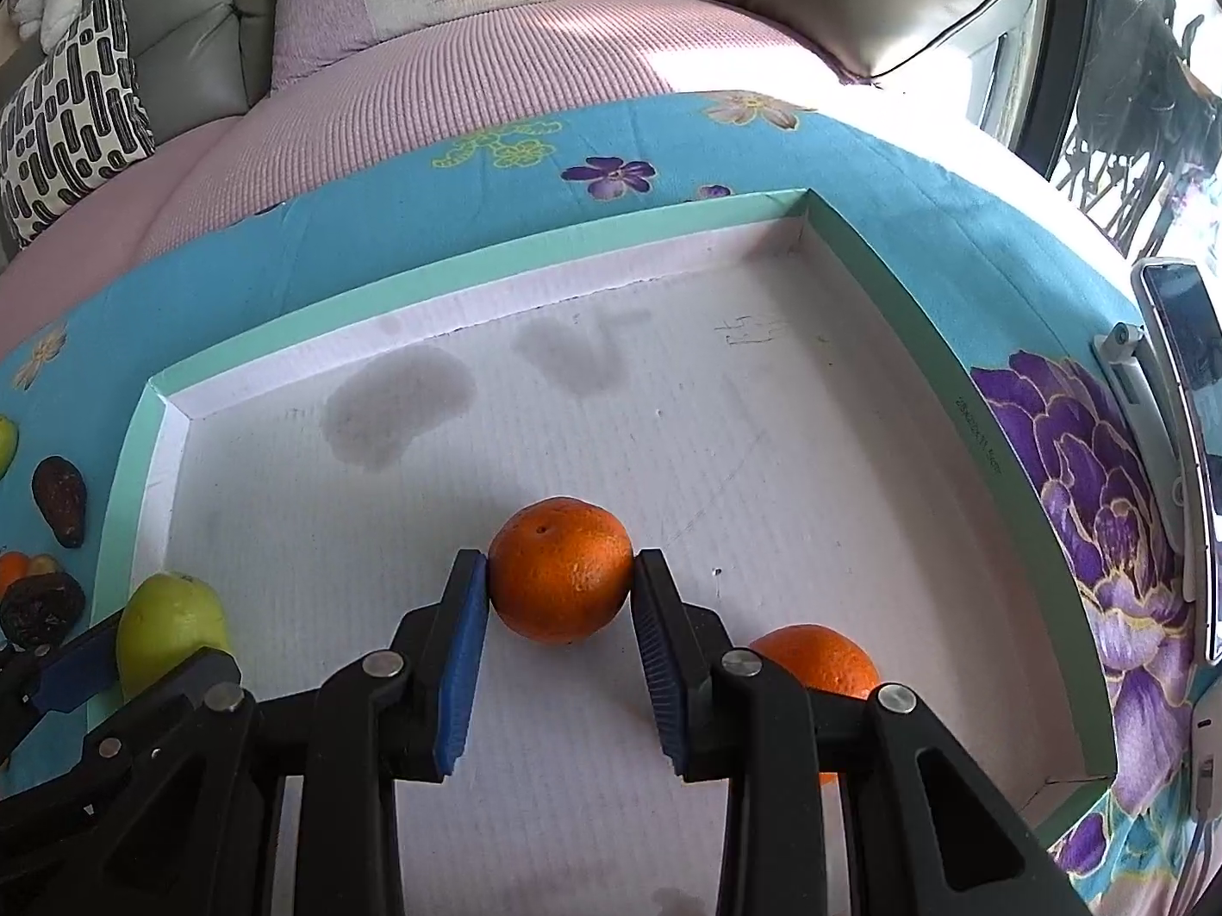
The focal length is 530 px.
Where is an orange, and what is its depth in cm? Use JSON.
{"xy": [561, 564], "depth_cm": 11.1}
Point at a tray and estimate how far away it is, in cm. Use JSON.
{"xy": [470, 264], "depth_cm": 18.1}
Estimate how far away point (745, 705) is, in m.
0.069
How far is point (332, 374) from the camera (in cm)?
19.9
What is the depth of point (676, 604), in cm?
9.7
